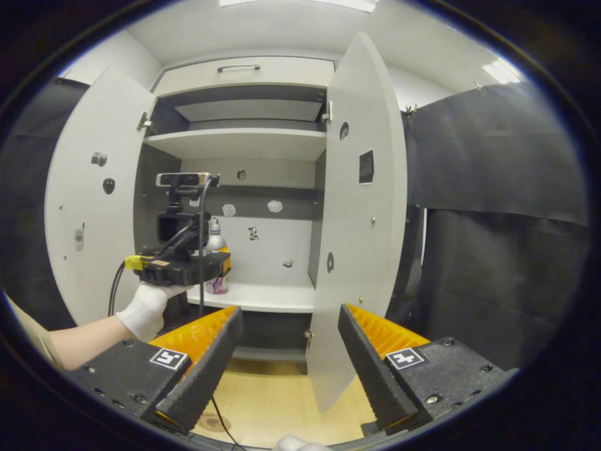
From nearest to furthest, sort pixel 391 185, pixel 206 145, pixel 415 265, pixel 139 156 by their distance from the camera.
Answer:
1. pixel 391 185
2. pixel 139 156
3. pixel 206 145
4. pixel 415 265

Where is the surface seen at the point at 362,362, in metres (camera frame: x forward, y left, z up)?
(0.083, -0.036, -0.085)

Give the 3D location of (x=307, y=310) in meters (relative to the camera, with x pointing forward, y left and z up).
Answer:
(0.443, -0.020, -0.231)

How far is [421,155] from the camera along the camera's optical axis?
910 millimetres

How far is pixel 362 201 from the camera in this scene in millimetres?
229

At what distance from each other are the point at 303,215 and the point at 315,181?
143 mm

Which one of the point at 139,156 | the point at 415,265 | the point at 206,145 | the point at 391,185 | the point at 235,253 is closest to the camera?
the point at 391,185

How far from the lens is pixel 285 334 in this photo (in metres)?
0.599

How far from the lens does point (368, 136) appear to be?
0.679ft

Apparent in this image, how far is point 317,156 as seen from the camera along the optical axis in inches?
24.06

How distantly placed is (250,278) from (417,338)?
1.961ft

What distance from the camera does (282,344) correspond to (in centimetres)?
54.0

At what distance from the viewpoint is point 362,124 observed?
0.719 feet

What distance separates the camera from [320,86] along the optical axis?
0.396 m

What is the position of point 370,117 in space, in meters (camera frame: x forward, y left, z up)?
(0.194, -0.085, 0.144)

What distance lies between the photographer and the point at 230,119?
622 mm

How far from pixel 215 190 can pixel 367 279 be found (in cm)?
63.0

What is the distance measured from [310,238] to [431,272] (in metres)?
0.695

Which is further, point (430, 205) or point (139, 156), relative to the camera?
point (430, 205)

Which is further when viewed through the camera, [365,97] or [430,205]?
[430,205]

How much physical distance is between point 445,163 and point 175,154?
115.6 cm

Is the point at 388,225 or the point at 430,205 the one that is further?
the point at 430,205

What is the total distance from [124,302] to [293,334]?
0.542 meters
